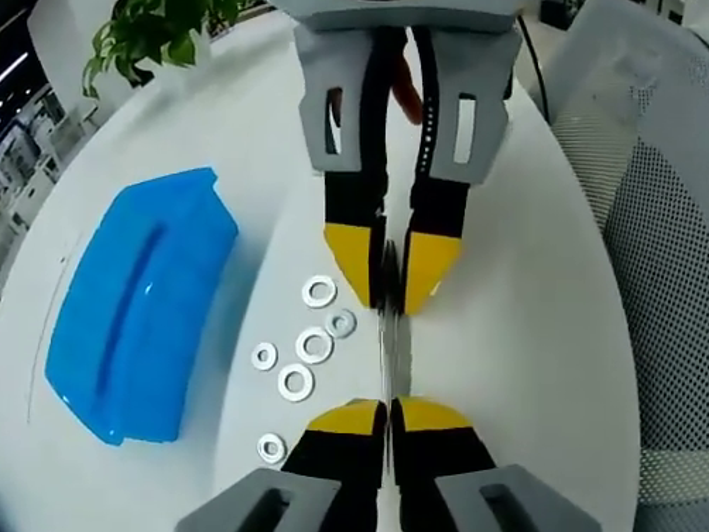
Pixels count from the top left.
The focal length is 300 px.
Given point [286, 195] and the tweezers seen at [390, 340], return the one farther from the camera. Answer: Point [286, 195]
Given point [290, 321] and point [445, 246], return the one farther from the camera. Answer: Point [290, 321]
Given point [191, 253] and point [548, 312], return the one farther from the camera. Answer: Point [191, 253]
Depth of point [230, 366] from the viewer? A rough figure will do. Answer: 15 cm
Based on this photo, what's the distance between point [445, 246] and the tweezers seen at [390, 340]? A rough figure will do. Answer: 5 cm
